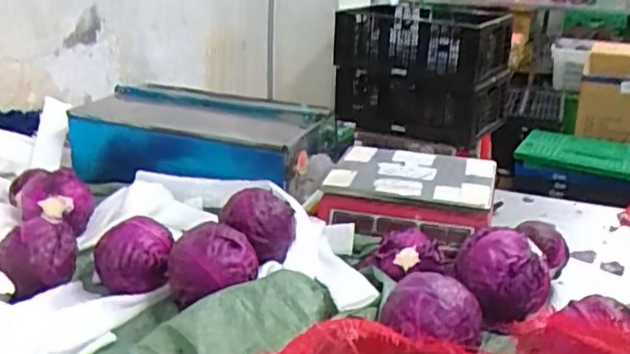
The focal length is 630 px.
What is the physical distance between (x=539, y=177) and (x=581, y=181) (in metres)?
0.177

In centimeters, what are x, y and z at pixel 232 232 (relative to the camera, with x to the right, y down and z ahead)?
(-12.4, 8.5, 95.8)

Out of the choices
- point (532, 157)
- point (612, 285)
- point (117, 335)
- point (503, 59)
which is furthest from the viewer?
point (532, 157)

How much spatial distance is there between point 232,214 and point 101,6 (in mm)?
1871

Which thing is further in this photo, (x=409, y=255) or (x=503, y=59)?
(x=503, y=59)

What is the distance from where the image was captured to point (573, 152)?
2765 mm

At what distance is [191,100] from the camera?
1.541m

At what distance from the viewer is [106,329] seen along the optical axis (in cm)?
90.6

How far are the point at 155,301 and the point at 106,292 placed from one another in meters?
0.098

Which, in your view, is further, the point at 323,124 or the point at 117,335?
the point at 323,124

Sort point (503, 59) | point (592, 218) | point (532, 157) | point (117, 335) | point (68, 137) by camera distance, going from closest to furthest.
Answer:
point (117, 335) < point (592, 218) < point (68, 137) < point (503, 59) < point (532, 157)

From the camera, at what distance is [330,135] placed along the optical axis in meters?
1.386

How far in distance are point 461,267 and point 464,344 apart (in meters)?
0.169

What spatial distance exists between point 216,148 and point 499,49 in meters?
1.412

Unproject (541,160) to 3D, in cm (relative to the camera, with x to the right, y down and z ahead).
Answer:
(98.8, -7.3, 276.2)

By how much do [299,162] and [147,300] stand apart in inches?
17.62

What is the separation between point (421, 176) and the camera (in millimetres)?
1184

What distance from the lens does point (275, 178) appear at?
3.948 ft

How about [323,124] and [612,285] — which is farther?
[323,124]

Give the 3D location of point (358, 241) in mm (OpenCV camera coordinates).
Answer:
(76, 112, 1109)

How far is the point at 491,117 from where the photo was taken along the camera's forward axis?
2.463 metres

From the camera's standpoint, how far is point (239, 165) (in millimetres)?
1246

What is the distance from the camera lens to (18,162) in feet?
4.642
